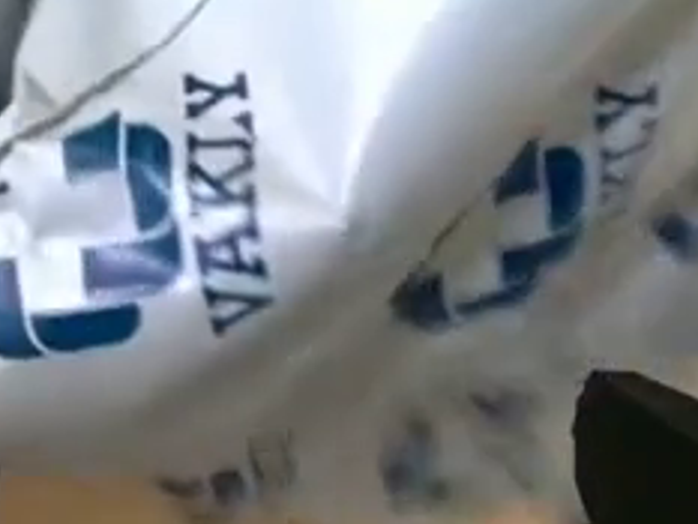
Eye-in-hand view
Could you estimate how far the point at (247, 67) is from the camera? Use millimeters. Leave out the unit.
69
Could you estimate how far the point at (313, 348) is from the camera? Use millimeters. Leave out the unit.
87
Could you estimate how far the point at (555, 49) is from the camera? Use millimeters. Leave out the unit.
71
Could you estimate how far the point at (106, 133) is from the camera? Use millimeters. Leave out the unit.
72
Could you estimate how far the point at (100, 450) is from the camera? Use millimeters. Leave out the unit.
87
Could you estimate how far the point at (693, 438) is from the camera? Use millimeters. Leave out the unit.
90
